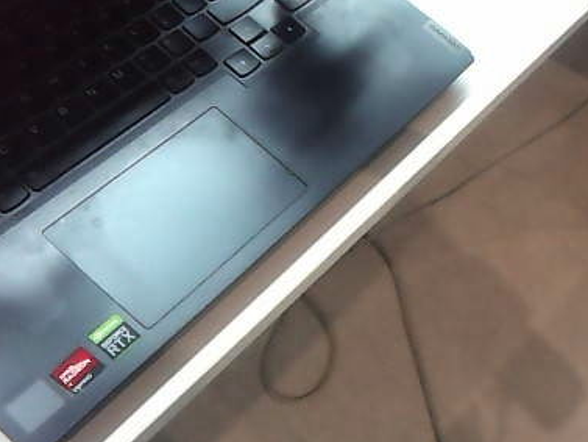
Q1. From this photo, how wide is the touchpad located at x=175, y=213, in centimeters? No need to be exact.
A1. 7 cm.

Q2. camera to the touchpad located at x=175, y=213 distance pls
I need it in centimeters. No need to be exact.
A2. 38 cm.

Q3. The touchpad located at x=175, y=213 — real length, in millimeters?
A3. 119 mm.

